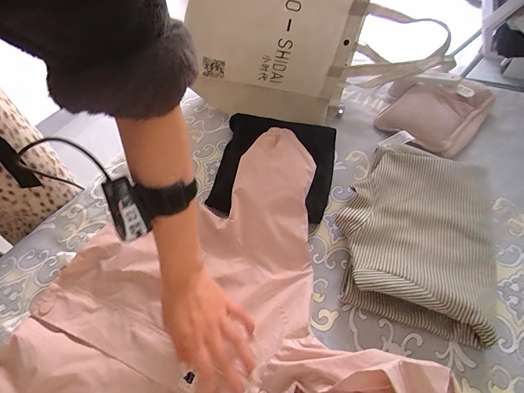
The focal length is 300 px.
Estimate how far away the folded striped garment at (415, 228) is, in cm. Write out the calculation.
Endpoints: (395, 134), (397, 322)
Physical size ≈ 32.7 cm
Size in the image = √((397 − 395)² + (322 − 134)²) = 188 px
Distance = focal length × physical size ÷ size in the image = 300 × 32.7 ÷ 188 = 52.2 cm
